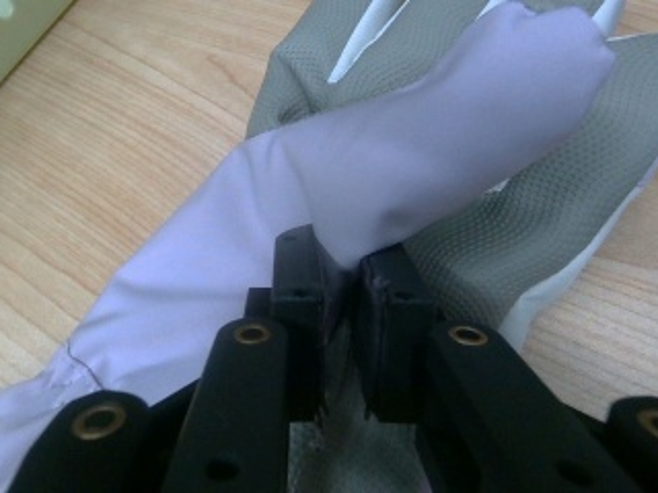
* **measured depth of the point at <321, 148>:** 8.9 centimeters.
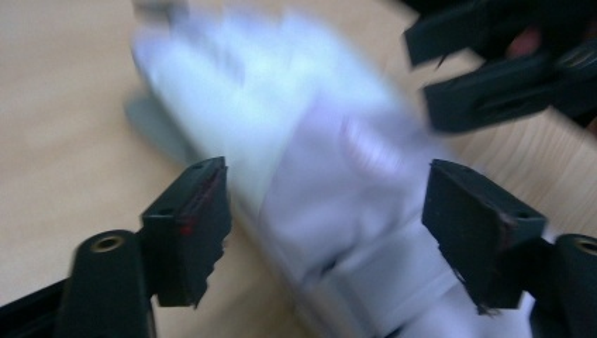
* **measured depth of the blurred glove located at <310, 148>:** 10.8 centimeters.
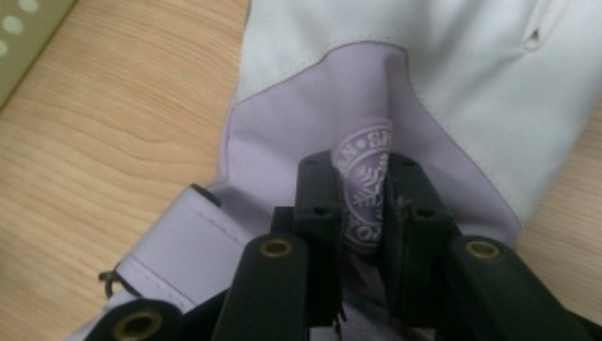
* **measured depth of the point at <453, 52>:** 10.5 centimeters.
